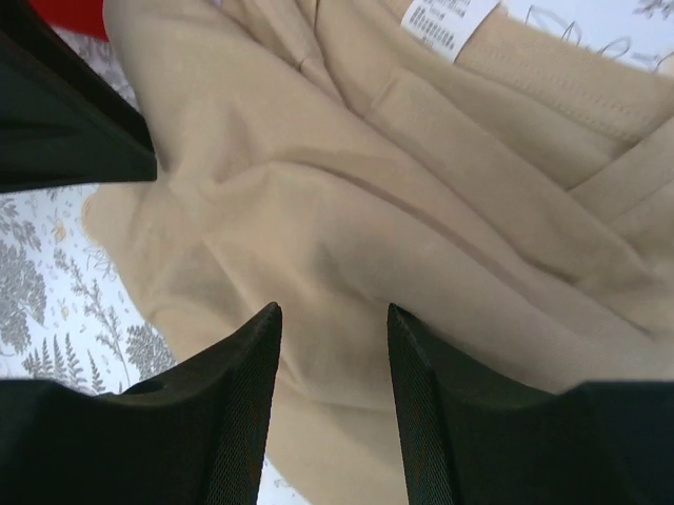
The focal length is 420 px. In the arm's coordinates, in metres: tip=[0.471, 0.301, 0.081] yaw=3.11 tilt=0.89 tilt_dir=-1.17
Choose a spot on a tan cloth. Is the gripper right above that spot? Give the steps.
Tan cloth: pixel (350, 174)
Going straight down, the gripper lands at: (358, 300)
Offset right in the picture ≈ -0.009 m
Offset up in the picture ≈ 0.052 m
Picture right, in the arm's axes = (cos(yaw), sin(yaw)) = (cos(3.11), sin(3.11)) = (-1.000, 0.032)
Picture up, in the arm's axes = (-sin(yaw), cos(yaw)) = (-0.032, -1.000)
Move = offset right × picture right + offset up × picture up = -0.009 × (-1.000, 0.032) + 0.052 × (-0.032, -1.000) = (0.007, -0.052) m
Goal = tip + move = (0.471, 0.301) + (0.007, -0.052) = (0.478, 0.249) m
Distance to move = √(0.007² + (-0.052)²) = 0.052 m
Lined up (within 0.02 m)? 0.052 ≥ 0.02, so no
